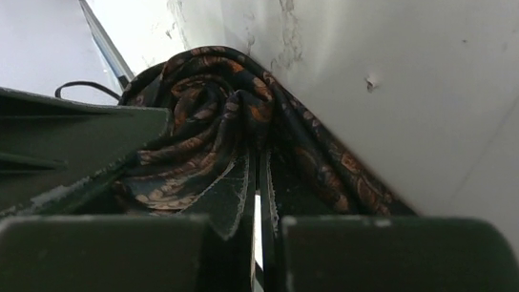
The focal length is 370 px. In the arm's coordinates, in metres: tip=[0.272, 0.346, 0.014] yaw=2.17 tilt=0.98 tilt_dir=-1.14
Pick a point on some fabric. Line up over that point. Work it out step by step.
Fabric: pixel (225, 100)
Spot straight below the gripper: (260, 146)
Gap right in the image: about -0.008 m
Gap up in the image: about 0.024 m
Image right, in the arm's axes = (cos(yaw), sin(yaw)) = (cos(2.17), sin(2.17)) = (-0.564, 0.826)
Image up, in the arm's axes = (-sin(yaw), cos(yaw)) = (-0.826, -0.564)
Move = gap right * image right + gap up * image up = -0.008 * (-0.564, 0.826) + 0.024 * (-0.826, -0.564) = (-0.015, -0.020) m
Target = tip + move = (0.272, 0.346) + (-0.015, -0.020) = (0.257, 0.326) m
Length of the move = sqrt((-0.015)^2 + (-0.020)^2) = 0.025 m
Lined up before moving (within 0.02 m)? 0.025 >= 0.02, so no
